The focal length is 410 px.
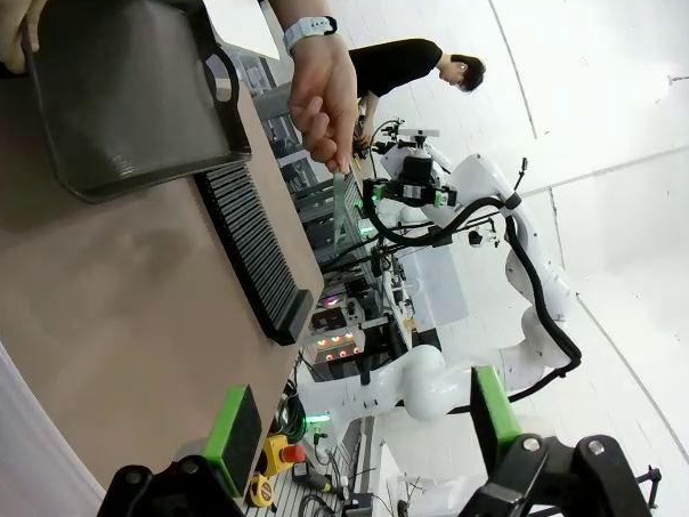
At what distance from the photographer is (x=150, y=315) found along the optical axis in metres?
0.449

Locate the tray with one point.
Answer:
[123, 94]

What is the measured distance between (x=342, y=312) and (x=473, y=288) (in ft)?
7.315

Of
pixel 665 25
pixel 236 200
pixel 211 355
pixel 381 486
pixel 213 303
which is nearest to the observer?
pixel 211 355

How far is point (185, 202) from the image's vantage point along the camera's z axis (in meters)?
0.589

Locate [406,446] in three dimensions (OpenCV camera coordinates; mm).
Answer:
(572, 1739, 3528)

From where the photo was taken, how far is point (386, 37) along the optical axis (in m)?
3.635

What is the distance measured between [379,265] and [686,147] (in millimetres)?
4066

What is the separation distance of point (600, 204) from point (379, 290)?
10.113ft

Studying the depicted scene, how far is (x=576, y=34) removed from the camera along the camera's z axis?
3286mm

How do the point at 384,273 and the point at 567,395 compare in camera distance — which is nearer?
the point at 384,273

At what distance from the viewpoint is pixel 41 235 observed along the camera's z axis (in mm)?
321

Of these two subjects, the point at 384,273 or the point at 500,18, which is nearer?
the point at 384,273

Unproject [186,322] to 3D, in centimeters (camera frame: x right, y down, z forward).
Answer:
(-20.8, 8.3, 51.4)

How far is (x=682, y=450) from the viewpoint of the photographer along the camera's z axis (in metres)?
1.994

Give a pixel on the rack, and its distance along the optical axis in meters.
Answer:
[253,245], 0.731 meters

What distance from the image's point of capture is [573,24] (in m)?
3.246

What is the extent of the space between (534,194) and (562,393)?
2.112 metres

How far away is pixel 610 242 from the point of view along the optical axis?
4189mm
